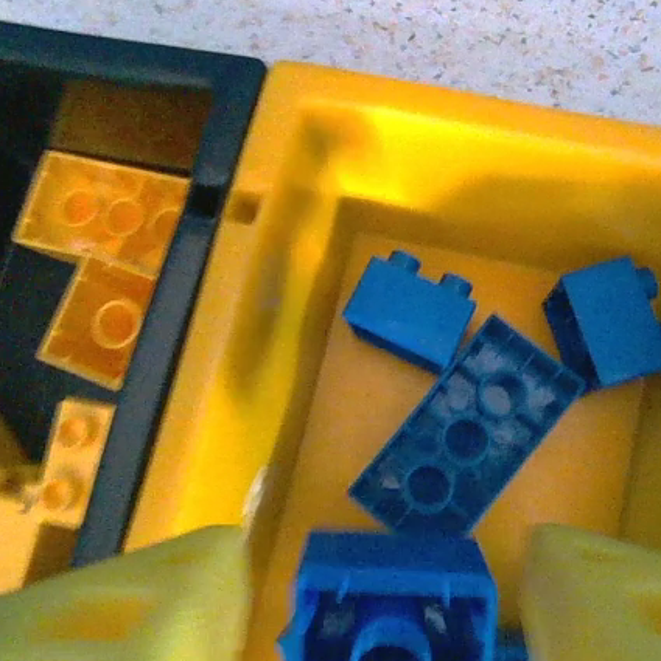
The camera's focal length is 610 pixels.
Say someone nudges the black bin near x=210, y=215 straight toward the middle of the picture. Would it slide left or right?
Options: left | right
=> right
After a pan to centre the black bin near x=210, y=215 that goes twice as far as needed, on which side of centre does the black bin near x=210, y=215 end up, right or left?
Options: left | right
=> right
